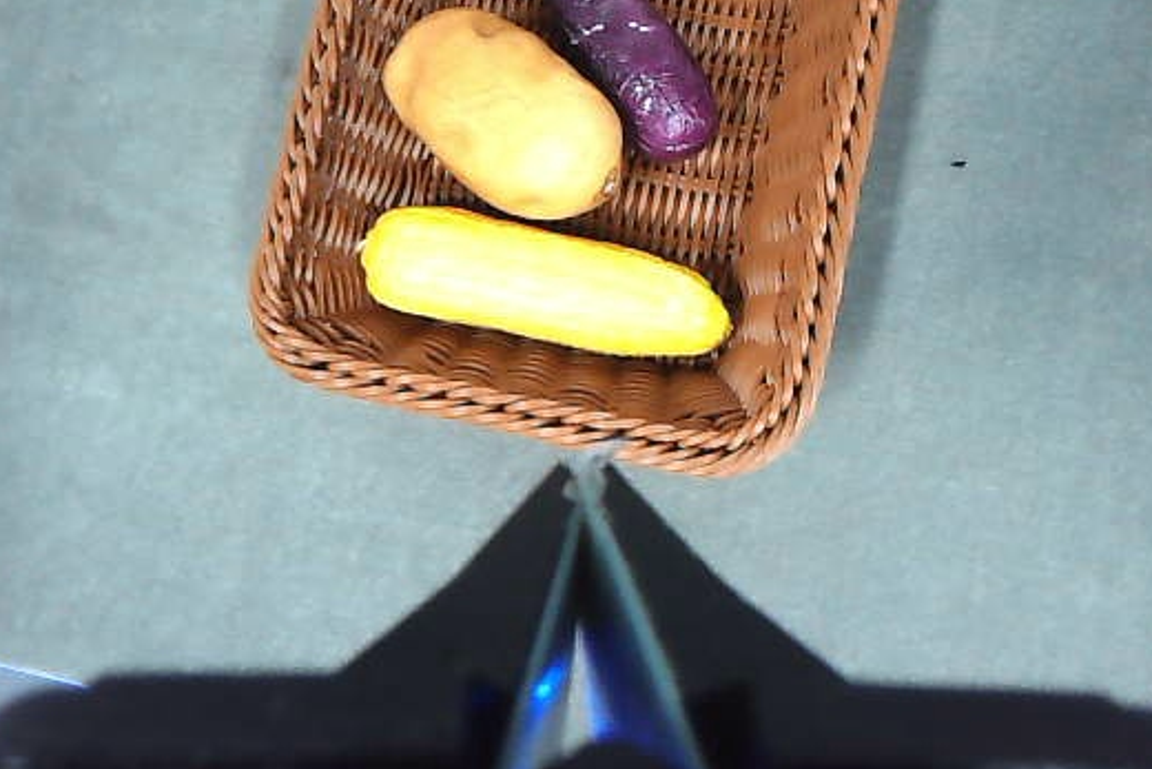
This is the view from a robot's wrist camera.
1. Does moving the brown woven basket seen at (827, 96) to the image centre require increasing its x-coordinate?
no
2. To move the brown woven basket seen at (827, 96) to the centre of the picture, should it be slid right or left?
left
